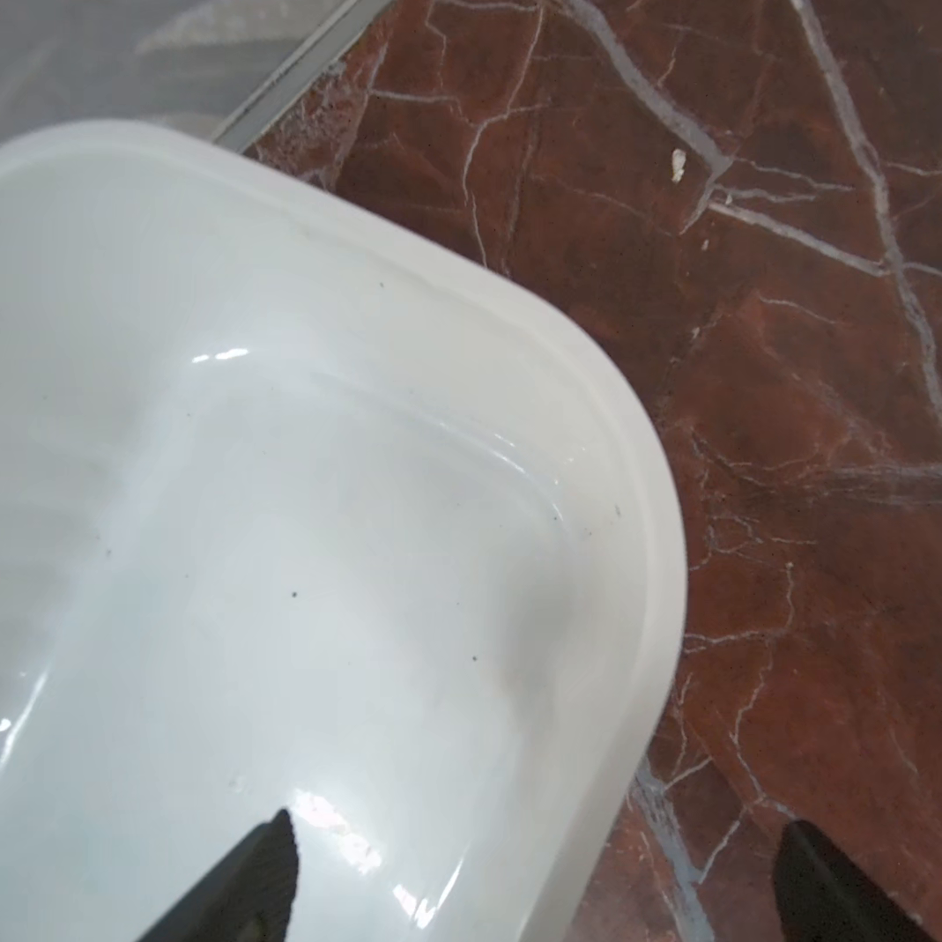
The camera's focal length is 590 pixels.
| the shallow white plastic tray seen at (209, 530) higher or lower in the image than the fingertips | higher |
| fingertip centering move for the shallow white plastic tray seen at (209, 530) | left 3.6 inches; up 0.3 inches |
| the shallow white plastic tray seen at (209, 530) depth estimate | 6.7 inches |
